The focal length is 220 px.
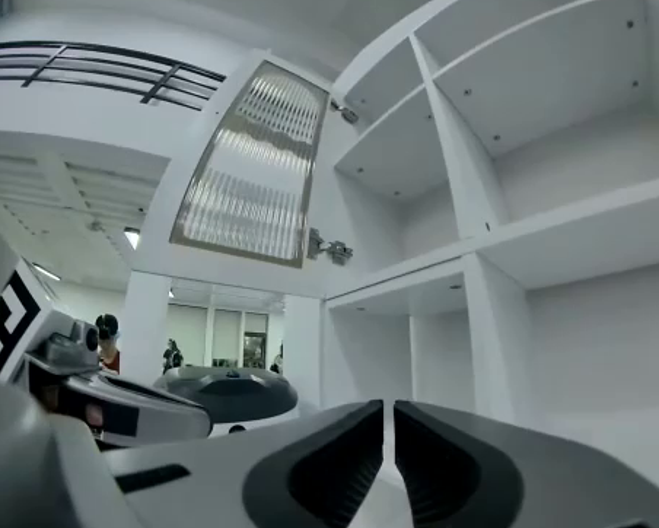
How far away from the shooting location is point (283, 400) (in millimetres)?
681

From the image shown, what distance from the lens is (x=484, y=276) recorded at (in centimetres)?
17.4

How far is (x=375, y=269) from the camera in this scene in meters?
0.503

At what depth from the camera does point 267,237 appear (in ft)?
1.287

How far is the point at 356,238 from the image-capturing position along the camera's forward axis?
19.68 inches

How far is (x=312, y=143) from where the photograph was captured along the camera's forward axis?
520 mm

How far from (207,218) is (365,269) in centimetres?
31.6

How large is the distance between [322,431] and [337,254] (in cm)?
39.5

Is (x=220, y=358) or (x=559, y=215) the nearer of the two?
(x=559, y=215)

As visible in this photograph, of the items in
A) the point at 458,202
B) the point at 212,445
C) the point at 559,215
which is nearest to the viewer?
the point at 212,445

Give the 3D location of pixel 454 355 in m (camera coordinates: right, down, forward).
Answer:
(0.254, 0.187, 0.380)

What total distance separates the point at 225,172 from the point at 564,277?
0.592 meters

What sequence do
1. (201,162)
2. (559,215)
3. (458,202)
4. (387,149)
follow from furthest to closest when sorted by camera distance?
1. (387,149)
2. (201,162)
3. (458,202)
4. (559,215)

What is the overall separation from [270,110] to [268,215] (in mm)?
287

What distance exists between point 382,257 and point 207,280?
374mm

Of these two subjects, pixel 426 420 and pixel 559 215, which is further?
pixel 559 215

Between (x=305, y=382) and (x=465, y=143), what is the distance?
114.8 centimetres

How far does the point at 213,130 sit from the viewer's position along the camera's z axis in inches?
15.86

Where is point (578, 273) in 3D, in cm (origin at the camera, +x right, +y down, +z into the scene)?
(34.8, -0.2, 19.1)

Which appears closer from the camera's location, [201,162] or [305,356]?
[201,162]

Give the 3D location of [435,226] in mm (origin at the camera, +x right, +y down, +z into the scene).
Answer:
(262, -101, 517)

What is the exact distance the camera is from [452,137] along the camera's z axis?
248mm

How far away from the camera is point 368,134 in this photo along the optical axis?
43.5 centimetres
